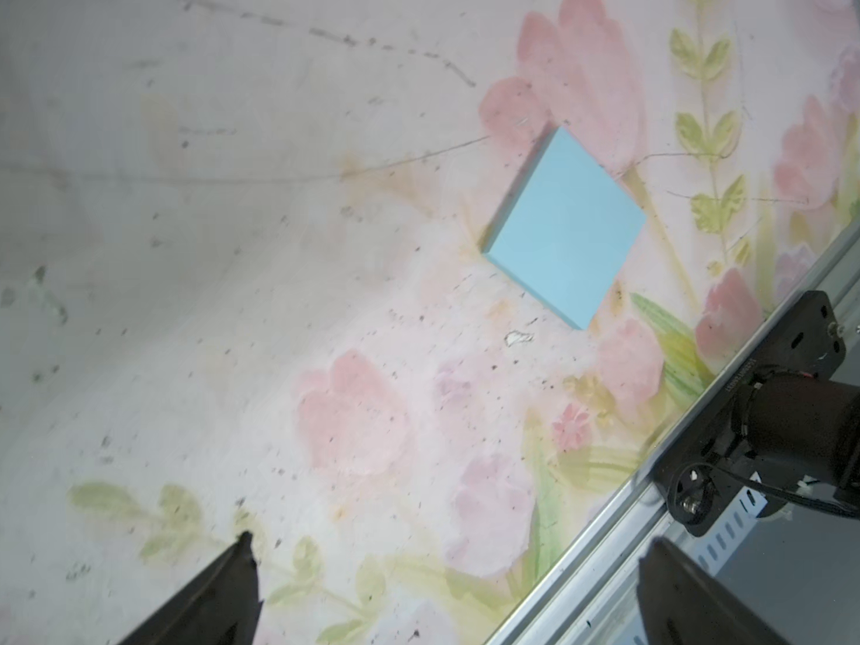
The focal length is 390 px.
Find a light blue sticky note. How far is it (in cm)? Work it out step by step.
Location: (569, 222)
Endpoints: (529, 291), (605, 172)
Apparent span = √((605 − 529)² + (291 − 172)²) = 141 px
True span ≈ 7.9 cm
Depth = focal length × true span ÷ apparent span = 390 × 7.9 ÷ 141 = 21.9 cm
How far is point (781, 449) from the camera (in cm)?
25.8
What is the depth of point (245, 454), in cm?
19.0
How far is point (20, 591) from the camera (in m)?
0.167
